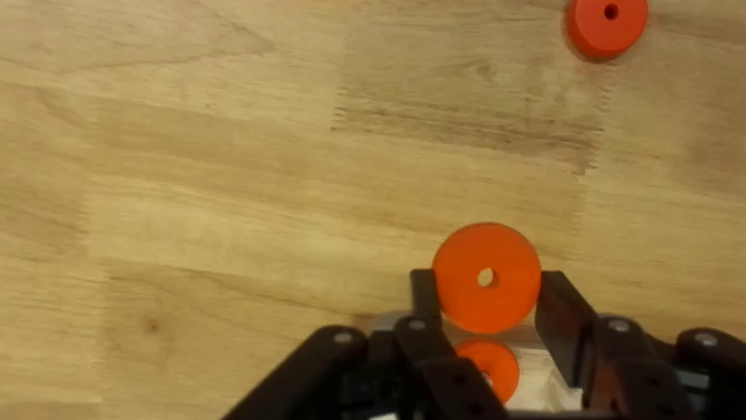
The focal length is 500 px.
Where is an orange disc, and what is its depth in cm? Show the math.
Position in the image: (486, 306)
Opposite edges: (477, 224), (500, 331)
Apparent span = √((500 − 477)² + (331 − 224)²) = 109 px
True span ≈ 3.6 cm
Distance from the camera = focal length × true span ÷ apparent span = 500 × 3.6 ÷ 109 = 16.5 cm
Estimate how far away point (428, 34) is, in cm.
24.0
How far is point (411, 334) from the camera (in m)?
0.12
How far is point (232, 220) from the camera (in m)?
0.24
